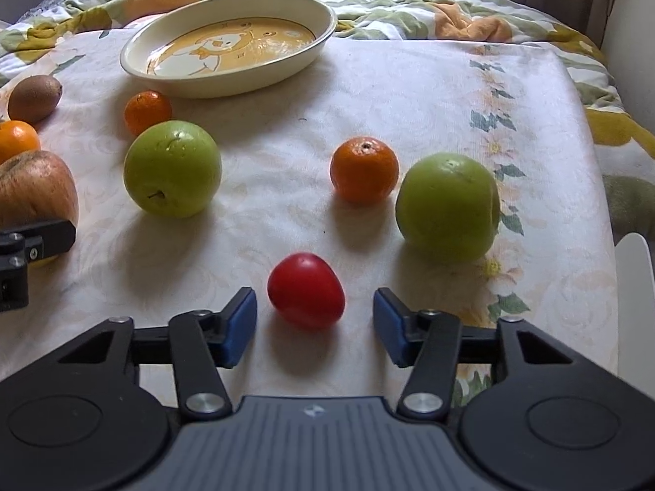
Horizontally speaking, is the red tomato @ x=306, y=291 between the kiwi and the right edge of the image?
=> yes
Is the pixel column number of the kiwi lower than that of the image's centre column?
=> yes
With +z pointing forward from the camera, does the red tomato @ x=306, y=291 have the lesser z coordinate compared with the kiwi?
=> yes
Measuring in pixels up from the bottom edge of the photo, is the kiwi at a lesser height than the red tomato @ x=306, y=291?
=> no
